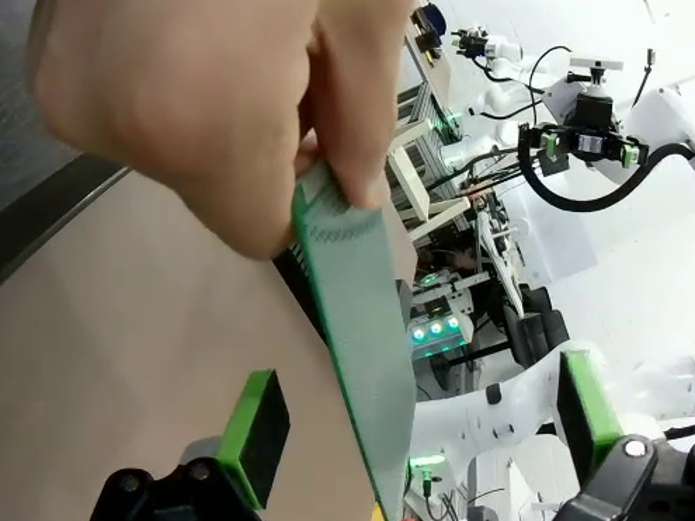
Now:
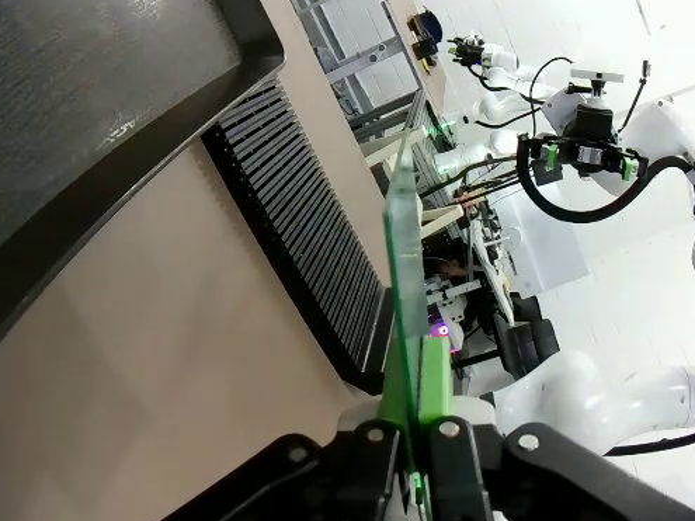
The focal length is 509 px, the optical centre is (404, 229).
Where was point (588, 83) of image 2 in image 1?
[588, 72]
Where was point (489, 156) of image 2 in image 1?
[495, 148]
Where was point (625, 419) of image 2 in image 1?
[632, 409]
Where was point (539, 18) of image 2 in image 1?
[544, 9]
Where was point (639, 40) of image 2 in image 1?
[643, 28]
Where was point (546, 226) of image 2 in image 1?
[554, 217]
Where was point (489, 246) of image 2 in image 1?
[497, 238]
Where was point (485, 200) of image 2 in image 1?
[492, 191]
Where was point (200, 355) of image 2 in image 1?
[197, 349]
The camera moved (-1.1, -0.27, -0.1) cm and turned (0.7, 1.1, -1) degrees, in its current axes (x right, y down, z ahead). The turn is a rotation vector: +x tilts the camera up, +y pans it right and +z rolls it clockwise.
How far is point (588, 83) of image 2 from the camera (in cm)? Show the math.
Match in image 1: (588, 72)
Lens distortion: too large to triangulate
Estimated depth ≈ 67.9 cm
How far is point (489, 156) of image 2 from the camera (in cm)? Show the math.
Match in image 1: (495, 148)
Lens distortion: small
Corrected for the turn = (495, 148) rotated by (-0.7, -1.1, 1) degrees = (486, 156)
Parallax in x = 486 - 489 = -3 px, too small to triangulate
Estimated depth ≈ 255.9 cm
